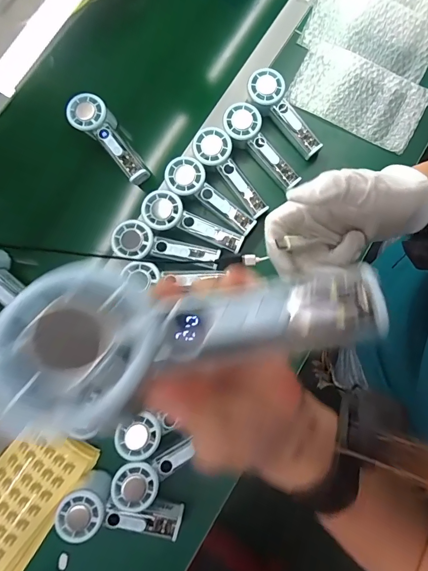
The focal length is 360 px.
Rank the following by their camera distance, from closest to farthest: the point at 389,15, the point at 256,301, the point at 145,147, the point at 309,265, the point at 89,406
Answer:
1. the point at 89,406
2. the point at 256,301
3. the point at 309,265
4. the point at 389,15
5. the point at 145,147

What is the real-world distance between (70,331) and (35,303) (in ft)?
0.066

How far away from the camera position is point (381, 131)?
1.694ft

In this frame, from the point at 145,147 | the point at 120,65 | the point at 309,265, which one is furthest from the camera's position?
the point at 145,147

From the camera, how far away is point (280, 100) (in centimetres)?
49.5

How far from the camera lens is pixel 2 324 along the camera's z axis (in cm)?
14.7

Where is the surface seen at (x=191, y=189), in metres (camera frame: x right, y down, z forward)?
(-0.029, -0.145, 0.520)

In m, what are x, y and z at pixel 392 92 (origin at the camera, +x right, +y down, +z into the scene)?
(0.298, -0.320, 0.505)

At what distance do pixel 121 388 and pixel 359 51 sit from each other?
24.49 inches

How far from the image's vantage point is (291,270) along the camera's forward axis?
233 millimetres

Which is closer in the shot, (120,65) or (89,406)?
(89,406)

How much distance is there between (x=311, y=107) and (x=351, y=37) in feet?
0.449

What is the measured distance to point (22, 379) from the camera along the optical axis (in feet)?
0.463

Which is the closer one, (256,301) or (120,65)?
(256,301)

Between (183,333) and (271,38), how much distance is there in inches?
25.87

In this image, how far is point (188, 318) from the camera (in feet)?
0.509

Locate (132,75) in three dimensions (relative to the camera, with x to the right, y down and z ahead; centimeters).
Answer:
(-16.8, -44.8, 72.3)

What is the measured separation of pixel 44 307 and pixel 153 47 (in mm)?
736

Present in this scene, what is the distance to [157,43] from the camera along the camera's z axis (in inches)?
26.85

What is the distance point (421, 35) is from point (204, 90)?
1.525ft

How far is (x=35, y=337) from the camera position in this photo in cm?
14.4

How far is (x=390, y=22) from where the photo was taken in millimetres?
476

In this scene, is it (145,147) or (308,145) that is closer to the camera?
(308,145)
